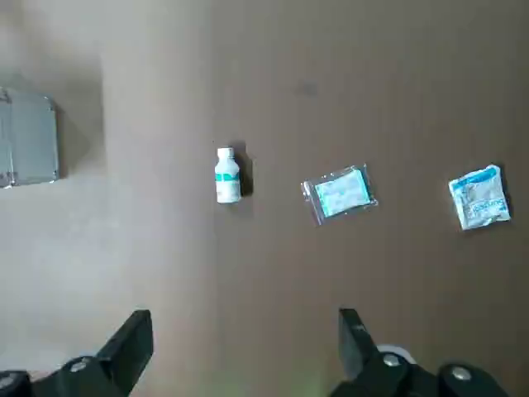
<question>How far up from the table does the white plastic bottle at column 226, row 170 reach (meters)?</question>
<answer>I'd say 0.045 m.</answer>
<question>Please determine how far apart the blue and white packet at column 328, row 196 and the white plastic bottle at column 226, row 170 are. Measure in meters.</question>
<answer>About 0.200 m.</answer>
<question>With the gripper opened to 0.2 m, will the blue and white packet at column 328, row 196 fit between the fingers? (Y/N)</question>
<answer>Y.</answer>
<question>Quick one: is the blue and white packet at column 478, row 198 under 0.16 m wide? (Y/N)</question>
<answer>Y.</answer>
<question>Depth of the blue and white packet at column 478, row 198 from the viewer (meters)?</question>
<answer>That's 0.596 m.</answer>
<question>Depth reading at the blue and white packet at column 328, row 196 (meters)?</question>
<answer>0.615 m or so.</answer>
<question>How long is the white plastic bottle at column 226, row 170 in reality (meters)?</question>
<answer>I'd guess 0.099 m.</answer>
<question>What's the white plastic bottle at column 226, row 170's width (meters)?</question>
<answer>Just about 0.040 m.</answer>
